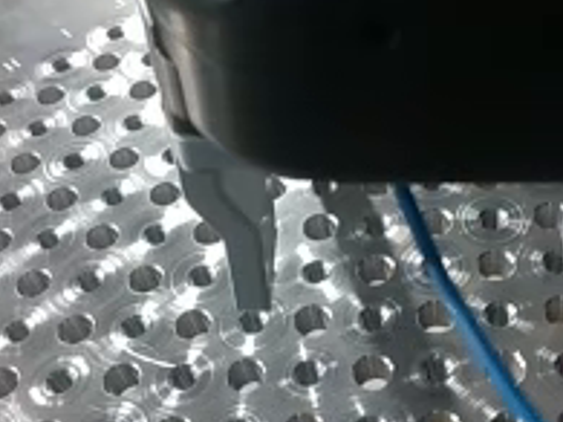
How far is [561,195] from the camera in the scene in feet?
0.692

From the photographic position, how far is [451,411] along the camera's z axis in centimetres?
17.9

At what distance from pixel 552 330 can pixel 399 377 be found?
0.116 ft

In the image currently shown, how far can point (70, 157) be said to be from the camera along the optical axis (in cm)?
25.3

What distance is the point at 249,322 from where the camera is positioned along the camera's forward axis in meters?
0.204

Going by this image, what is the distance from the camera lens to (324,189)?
0.745 feet

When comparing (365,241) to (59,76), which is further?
(59,76)

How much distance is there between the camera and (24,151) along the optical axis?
259 millimetres

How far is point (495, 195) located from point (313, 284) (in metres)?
0.051

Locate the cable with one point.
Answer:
(486, 356)

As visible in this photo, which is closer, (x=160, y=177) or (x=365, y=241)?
(x=365, y=241)

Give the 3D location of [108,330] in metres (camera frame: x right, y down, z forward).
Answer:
(-0.041, 0.028, 0.210)

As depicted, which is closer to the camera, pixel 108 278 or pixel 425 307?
pixel 425 307

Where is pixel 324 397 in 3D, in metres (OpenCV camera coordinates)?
(0.009, 0.040, 0.187)

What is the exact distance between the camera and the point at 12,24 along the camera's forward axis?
302mm

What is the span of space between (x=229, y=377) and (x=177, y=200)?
0.058m

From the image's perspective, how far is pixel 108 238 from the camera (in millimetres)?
231

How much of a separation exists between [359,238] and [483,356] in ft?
0.152
